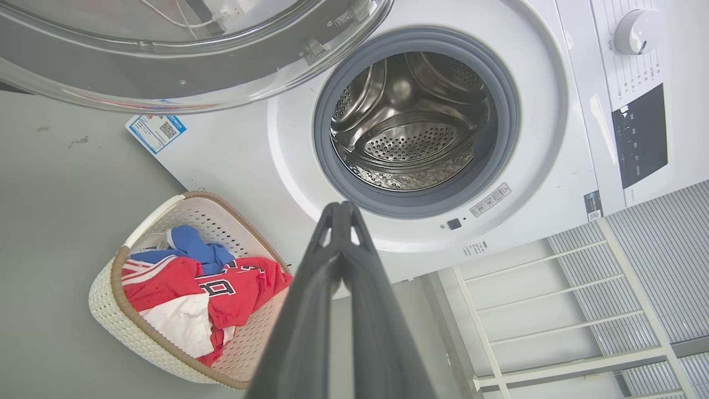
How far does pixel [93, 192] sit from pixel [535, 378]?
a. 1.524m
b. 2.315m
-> b. 2.315m
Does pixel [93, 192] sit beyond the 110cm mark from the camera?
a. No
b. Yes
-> a. No
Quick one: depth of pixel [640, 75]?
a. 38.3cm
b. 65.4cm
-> a. 38.3cm
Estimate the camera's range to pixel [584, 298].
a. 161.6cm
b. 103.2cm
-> a. 161.6cm
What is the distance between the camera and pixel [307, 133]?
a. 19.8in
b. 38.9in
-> a. 19.8in
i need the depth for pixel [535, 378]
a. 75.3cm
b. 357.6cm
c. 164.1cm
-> c. 164.1cm
